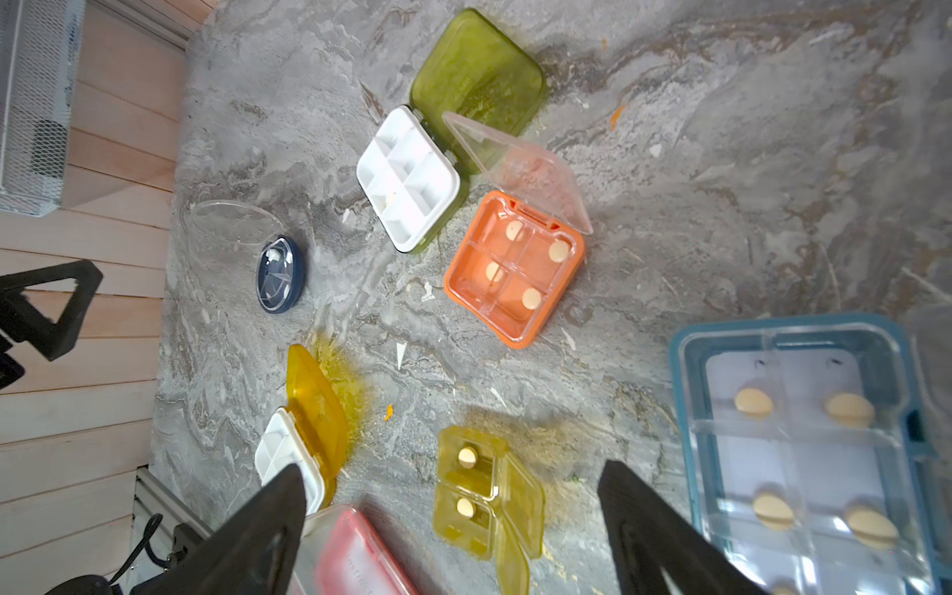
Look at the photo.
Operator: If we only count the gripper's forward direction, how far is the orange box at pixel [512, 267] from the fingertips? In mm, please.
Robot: ~119 mm.
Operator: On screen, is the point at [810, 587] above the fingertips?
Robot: No.
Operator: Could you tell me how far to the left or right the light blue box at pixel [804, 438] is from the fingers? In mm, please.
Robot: Right 137 mm.
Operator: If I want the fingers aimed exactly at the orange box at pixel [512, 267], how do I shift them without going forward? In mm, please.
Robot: Right 31 mm, up 13 mm.
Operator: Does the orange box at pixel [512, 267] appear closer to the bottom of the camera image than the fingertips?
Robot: No.
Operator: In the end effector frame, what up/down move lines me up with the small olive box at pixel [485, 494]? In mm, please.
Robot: Down 83 mm.
